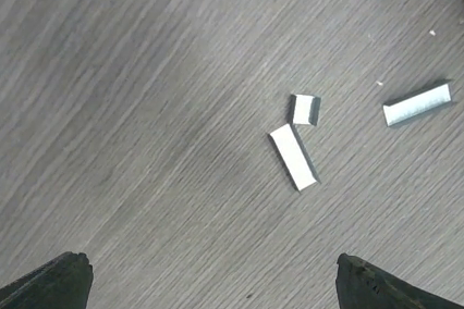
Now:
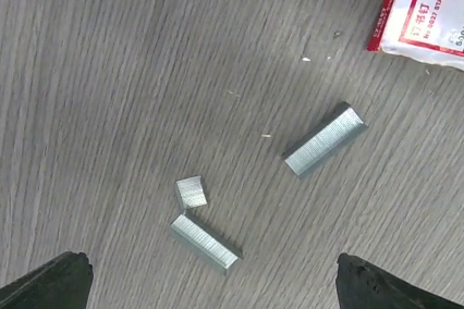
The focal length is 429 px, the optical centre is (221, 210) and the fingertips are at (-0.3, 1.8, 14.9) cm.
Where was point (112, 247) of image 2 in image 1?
[208, 137]
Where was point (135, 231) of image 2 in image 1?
[237, 128]
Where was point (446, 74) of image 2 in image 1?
out of view
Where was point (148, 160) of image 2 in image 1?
[279, 66]
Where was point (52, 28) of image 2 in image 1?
out of view
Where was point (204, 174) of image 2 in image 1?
[318, 97]
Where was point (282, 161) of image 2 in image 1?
[381, 109]
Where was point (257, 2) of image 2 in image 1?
out of view
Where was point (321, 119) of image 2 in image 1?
[423, 85]
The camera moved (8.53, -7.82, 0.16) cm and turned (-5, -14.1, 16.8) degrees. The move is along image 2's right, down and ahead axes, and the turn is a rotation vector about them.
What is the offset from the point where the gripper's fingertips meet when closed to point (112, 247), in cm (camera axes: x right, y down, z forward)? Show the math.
Same point in image 1: (208, 137)
Lens distortion: small
Without the rotation = (208, 137) rotated by (5, 14.1, -16.8) degrees = (287, 88)
Parallax in x = 287 - 112 = 175 px
Pixels from centre = 287 - 221 = 66 px
Depth = (focal length × move right - pixels from centre × move ahead) / parallax = (429 × 8.53 - 66 × 0.16) / 175 = (3659.37 - 10.56) / 175 = 3648.81 / 175 = 20.9 cm
Right of the camera = (x - centre x) × depth / focal length = (112 - 221) × 20.9 / 429 = -5.3 cm
Down from the camera = (y - centre y) × depth / focal length = (247 - 210) × 20.9 / 429 = 1.8 cm
From the fingertips = (right, down, depth) - fingertips = (-5.3, 1.8, 20.9) - (-0.3, 1.8, 14.9) = (-5.0, 0.0, 6.0) cm
Would closing now pinch that exact spot? no
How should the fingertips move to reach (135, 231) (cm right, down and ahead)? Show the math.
Same point in image 1: (237, 128)
Lens distortion: small
Without the rotation = (237, 128) rotated by (5, 14.1, -16.8) degrees = (314, 68)
Parallax in x = 314 - 135 = 179 px
Pixels from centre = 314 - 221 = 93 px
Depth = (focal length × move right - pixels from centre × move ahead) / parallax = (429 × 8.53 - 93 × 0.16) / 179 = (3659.37 - 14.88) / 179 = 3644.49 / 179 = 20.4 cm
Right of the camera = (x - centre x) × depth / focal length = (135 - 221) × 20.4 / 429 = -4.1 cm
Down from the camera = (y - centre y) × depth / focal length = (231 - 210) × 20.4 / 429 = 1.0 cm
From the fingertips = (right, down, depth) - fingertips = (-4.1, 1.0, 20.4) - (-0.3, 1.8, 14.9) = (-3.8, -0.8, 5.5) cm
Would closing now pinch that exact spot? no
